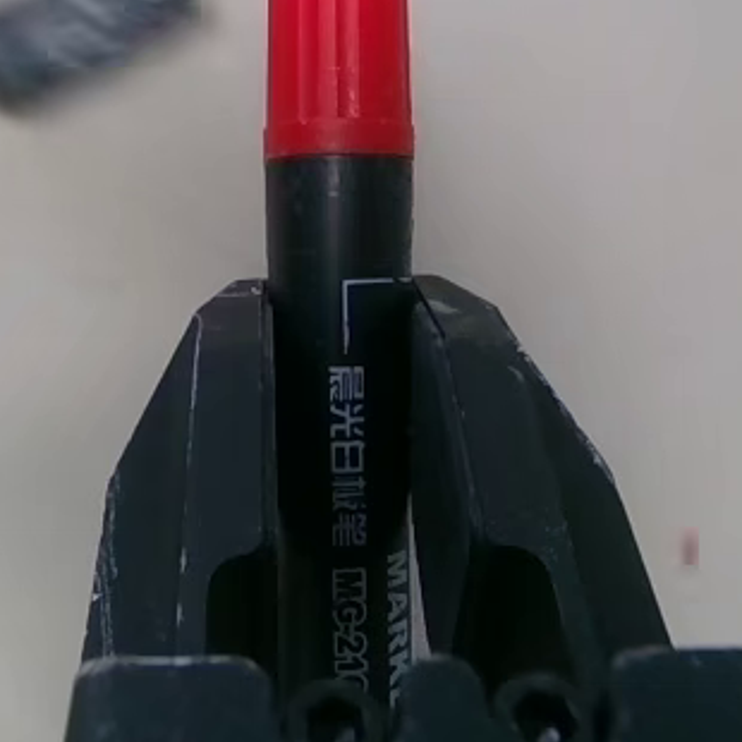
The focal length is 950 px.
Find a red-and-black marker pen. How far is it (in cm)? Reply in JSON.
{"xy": [338, 53], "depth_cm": 11.7}
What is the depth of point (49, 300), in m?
0.18
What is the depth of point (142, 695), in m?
0.06
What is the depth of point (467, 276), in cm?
20.2
